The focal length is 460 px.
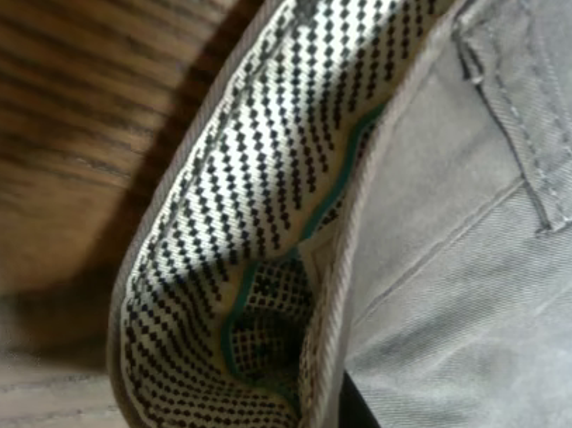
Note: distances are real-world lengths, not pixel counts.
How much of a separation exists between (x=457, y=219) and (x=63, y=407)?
83mm

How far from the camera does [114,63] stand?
0.059 m

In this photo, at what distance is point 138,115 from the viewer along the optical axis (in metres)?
0.063

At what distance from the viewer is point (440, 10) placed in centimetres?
6.9

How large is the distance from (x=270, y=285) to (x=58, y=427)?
1.91 inches

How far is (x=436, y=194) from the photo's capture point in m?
0.087

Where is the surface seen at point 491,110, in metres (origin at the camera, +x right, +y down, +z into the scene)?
(0.038, -0.019, 0.082)

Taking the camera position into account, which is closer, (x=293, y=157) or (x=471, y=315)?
(x=293, y=157)

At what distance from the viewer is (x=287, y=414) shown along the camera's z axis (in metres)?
0.072

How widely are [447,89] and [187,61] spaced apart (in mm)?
44

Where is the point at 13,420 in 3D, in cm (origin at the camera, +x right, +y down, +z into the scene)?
(-4.8, 3.7, 8.3)

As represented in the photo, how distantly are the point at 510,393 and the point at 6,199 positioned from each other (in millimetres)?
130

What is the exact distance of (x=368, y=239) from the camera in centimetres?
8.6

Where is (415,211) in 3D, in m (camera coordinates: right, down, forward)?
(0.025, -0.001, 0.087)

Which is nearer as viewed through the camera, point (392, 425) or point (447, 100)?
point (447, 100)

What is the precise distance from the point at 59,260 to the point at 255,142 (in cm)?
3.4

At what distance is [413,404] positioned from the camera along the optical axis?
0.371 feet

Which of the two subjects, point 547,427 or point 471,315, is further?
point 547,427

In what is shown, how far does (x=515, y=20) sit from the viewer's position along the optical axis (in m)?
0.075

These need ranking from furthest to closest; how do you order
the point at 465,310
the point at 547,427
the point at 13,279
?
the point at 547,427 > the point at 465,310 > the point at 13,279

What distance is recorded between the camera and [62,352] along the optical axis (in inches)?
3.09

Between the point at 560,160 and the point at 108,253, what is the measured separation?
0.088m

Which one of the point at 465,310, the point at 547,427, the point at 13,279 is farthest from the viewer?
the point at 547,427
